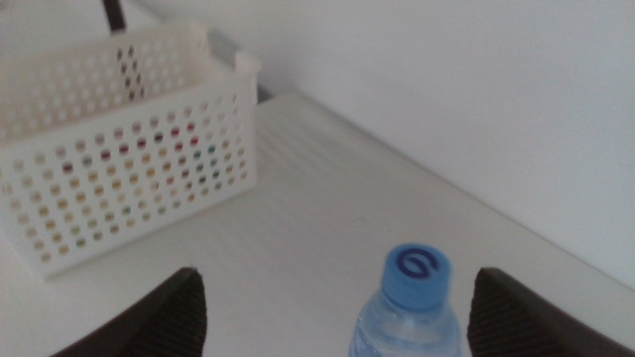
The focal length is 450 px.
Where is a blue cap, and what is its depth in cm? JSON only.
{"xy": [418, 269], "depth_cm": 20.1}
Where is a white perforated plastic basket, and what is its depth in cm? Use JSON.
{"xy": [126, 109], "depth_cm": 36.4}
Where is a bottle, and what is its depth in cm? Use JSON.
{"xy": [407, 327], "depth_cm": 21.0}
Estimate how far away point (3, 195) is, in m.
0.35
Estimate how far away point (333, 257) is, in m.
0.43
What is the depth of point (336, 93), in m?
0.65
